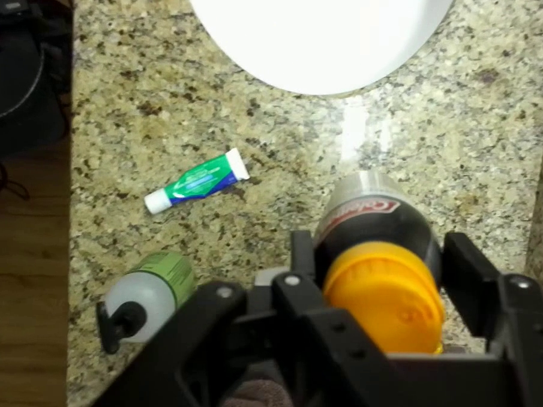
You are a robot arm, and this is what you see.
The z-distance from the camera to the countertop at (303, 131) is 0.505 meters.
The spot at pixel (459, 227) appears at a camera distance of 0.508 meters.
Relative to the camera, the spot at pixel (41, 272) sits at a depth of 1.394 meters.
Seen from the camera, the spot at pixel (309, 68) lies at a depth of 0.495 meters.
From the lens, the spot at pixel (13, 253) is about 1.385 meters away.
